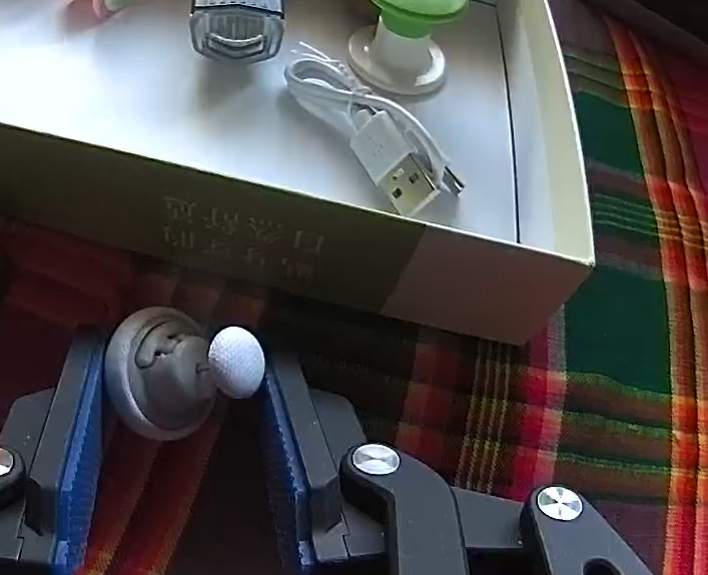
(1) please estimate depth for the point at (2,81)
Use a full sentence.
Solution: The point at (2,81) is at a depth of 15.5 centimetres.
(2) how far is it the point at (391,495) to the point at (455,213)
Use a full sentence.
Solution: A string stretched from the point at (391,495) to the point at (455,213) would measure 9.6 centimetres.
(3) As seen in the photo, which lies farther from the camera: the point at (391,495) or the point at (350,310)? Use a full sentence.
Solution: Seen from the camera, of the point at (391,495) and the point at (350,310) the further one is the point at (350,310).
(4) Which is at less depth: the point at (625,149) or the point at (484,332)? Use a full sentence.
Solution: Of the point at (625,149) and the point at (484,332), the camera is closer to the point at (484,332).
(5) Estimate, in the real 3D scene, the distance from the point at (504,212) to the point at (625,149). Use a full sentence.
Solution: distance from the point at (504,212) to the point at (625,149) is roughly 6.6 centimetres
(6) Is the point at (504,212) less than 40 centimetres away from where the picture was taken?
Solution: Yes
